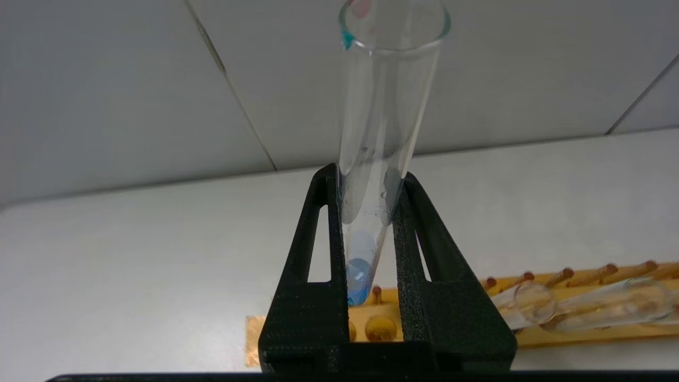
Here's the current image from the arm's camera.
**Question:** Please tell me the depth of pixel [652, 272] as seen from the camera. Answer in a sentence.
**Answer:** Along the camera's viewing axis, pixel [652, 272] is 26.0 cm out.

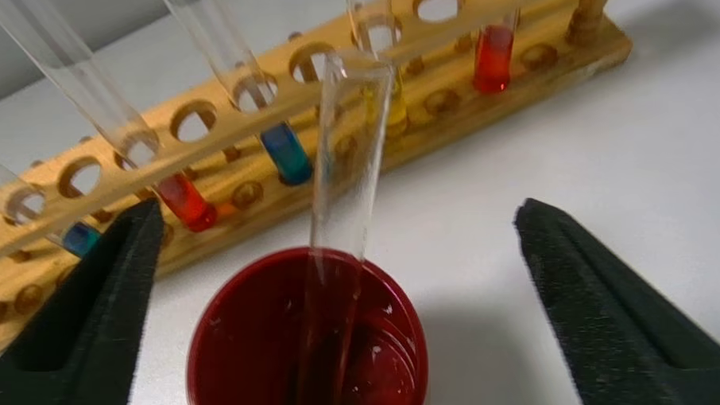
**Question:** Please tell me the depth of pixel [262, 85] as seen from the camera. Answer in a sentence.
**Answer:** Along the camera's viewing axis, pixel [262, 85] is 22.1 cm out.

